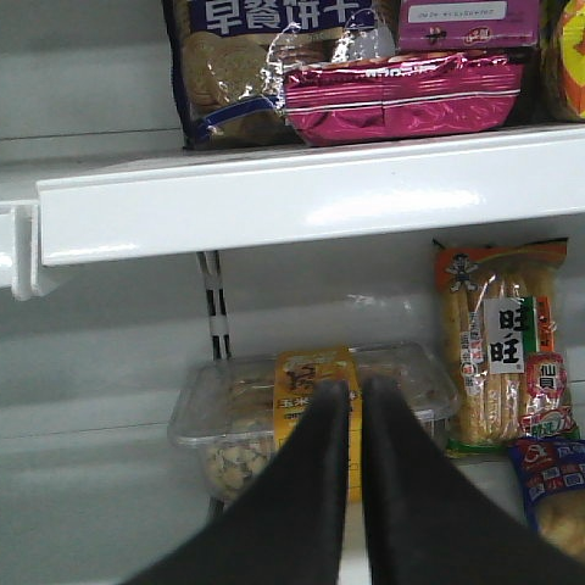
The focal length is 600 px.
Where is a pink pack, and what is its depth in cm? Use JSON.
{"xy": [405, 96], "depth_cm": 31.1}
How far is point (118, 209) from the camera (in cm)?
22.2
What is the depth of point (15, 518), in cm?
53.6
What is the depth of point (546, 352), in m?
0.562
